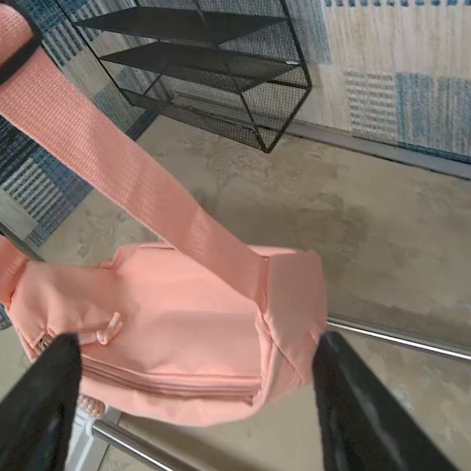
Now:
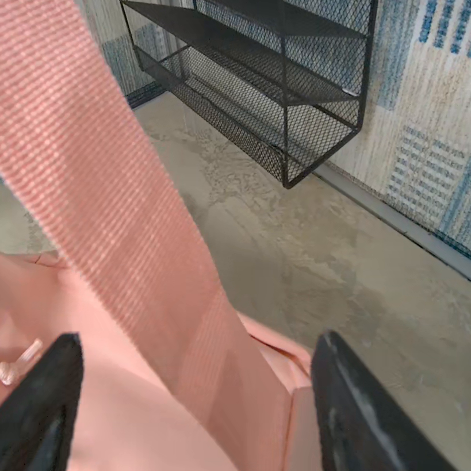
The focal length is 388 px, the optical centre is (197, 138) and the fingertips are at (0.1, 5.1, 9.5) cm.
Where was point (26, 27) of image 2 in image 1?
[64, 110]
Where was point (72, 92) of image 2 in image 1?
[89, 134]
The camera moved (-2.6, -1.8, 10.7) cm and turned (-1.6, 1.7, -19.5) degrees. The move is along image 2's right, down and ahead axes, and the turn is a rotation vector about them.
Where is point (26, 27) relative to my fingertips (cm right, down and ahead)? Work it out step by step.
Match in image 1: (64, 110)
Lens distortion: small
Corrected for the turn = (64, 110) rotated by (1.6, -1.7, 19.5) degrees = (70, 54)
Shift in x = 70 - 26 = 44 px
Pixels from centre = 70 - 197 = -127 px
Depth = (focal length × move right - pixels from centre × move ahead) / shift = (388 × (-2.6) - (-127) × 10.7) / 44 = (-1008.8 - (-1358.9)) / 44 = 350.1 / 44 = 8.0 cm
Right of the camera ≈ -3.5 cm
Down from the camera ≈ -2.1 cm
Offset = (right, down, depth) - fingertips = (-3.5, -2.1, 8.0) - (0.1, 5.1, 9.5) = (-3.6, -7.2, -1.5) cm
Would the fingertips close on that exact spot? no
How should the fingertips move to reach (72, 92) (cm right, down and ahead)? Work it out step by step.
Match in image 1: (89, 134)
Lens distortion: small, but non-square pixels can throw off triangulation
Estimated depth ≈ 8.7 cm
Right of the camera = (x - centre x) × depth / focal length = (72 - 197) × 8.7 / 388 = -2.8 cm
Down from the camera = (y - centre y) × depth / focal length = (92 - 138) × 8.7 / 388 = -1.0 cm
Offset = (right, down, depth) - fingertips = (-2.8, -1.0, 8.7) - (0.1, 5.1, 9.5) = (-2.9, -6.1, -0.8) cm
Would the fingertips close on that exact spot? no
